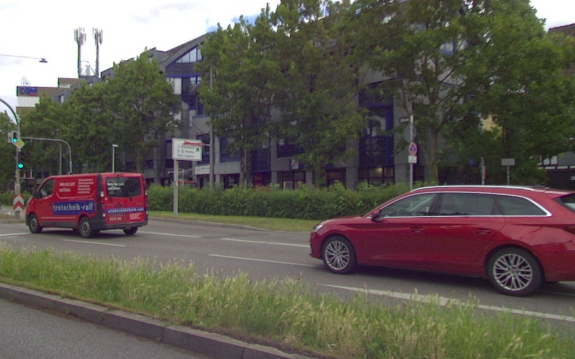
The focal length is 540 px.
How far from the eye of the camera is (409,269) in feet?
28.2

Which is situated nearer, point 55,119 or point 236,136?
point 236,136

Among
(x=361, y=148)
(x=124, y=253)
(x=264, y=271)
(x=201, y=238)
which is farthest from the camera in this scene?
(x=361, y=148)

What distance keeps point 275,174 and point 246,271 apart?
31759 millimetres

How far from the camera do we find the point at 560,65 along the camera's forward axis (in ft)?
79.8

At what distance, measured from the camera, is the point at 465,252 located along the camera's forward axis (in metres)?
7.94

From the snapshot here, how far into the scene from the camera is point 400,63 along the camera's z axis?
25851 mm

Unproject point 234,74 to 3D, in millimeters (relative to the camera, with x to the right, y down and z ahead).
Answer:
(-3652, -7054, 37070)

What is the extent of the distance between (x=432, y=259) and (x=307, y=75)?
24326 millimetres

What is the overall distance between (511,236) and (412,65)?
19272 millimetres

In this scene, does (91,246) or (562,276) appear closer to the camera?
(562,276)

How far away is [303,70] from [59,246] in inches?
770

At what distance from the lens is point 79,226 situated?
1571cm

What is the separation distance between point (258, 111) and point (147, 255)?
23.6m

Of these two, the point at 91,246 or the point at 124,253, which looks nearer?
the point at 124,253

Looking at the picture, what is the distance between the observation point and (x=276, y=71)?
1233 inches

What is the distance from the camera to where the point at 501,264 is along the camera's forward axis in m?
7.68

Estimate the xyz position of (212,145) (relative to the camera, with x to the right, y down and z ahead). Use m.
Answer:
(-5.67, -2.47, 40.17)

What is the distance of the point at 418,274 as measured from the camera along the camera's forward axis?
8968mm

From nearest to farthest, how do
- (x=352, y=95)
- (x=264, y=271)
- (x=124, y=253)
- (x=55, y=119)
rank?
1. (x=264, y=271)
2. (x=124, y=253)
3. (x=352, y=95)
4. (x=55, y=119)

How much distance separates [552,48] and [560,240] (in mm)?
18860

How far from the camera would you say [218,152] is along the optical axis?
47420mm

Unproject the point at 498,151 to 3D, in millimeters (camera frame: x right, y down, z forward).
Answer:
(11113, -1466, 31061)
